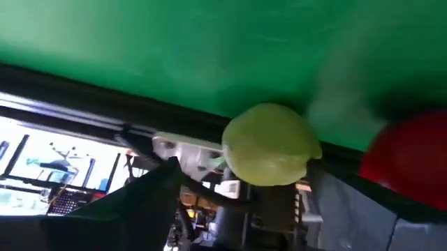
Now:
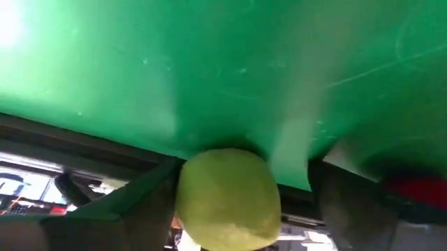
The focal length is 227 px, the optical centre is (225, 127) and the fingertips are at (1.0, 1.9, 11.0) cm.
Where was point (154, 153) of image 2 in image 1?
[204, 113]
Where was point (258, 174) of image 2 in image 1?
[289, 117]
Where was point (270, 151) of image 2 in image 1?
[307, 104]
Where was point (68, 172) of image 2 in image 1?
[127, 128]
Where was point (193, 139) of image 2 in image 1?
[237, 95]
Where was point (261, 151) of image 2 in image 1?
[295, 103]
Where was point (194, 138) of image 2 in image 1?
[238, 94]
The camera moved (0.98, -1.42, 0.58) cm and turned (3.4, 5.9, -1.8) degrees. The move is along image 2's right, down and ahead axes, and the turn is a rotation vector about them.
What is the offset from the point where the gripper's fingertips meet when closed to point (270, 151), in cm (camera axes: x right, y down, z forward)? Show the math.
Match in image 1: (307, 104)
Lens distortion: small
With the camera's turn undone = (307, 104) rotated by (-3.4, -5.9, 1.8) degrees = (282, 120)
Shift in y = 120 − 151 = -31 px
Pixels from centre = 120 − 127 = -7 px
Depth = (focal length × move down − pixels from centre × move ahead) ÷ shift = (227 × (-1.42) − (-7) × 0.58) ÷ (-31) = (-322.34 − (-4.06)) ÷ (-31) = -318.28 ÷ (-31) = 10.3 cm
Right of the camera = (x − centre x) × depth ÷ focal length = (270 − 225) × 10.3 ÷ 227 = 2.0 cm
Down from the camera = (y − centre y) × depth ÷ focal length = (151 − 127) × 10.3 ÷ 227 = 1.1 cm
Offset = (right, down, depth) − fingertips = (2.0, 1.1, 10.3) − (1.0, 1.9, 11.0) = (1.0, -0.8, -0.7) cm
Is that point where the fingertips would close? yes
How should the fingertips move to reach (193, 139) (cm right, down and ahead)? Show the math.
Match in image 1: (237, 95)
Lens distortion: small
With the camera's turn undone = (237, 95) rotated by (-3.4, -5.9, 1.8) degrees = (214, 109)
Shift in y = 109 − 139 = -30 px
Pixels from centre = 109 − 127 = -18 px
Depth = (focal length × move down − pixels from centre × move ahead) ÷ shift = (227 × (-1.42) − (-18) × 0.58) ÷ (-30) = (-322.34 − (-10.44)) ÷ (-30) = -311.9 ÷ (-30) = 10.4 cm
Right of the camera = (x − centre x) × depth ÷ focal length = (193 − 225) × 10.4 ÷ 227 = -1.5 cm
Down from the camera = (y − centre y) × depth ÷ focal length = (139 − 127) × 10.4 ÷ 227 = 0.5 cm
Offset = (right, down, depth) − fingertips = (-1.5, 0.5, 10.4) − (1.0, 1.9, 11.0) = (-2.5, -1.4, -0.6) cm
Is that point where the fingertips would close? maybe
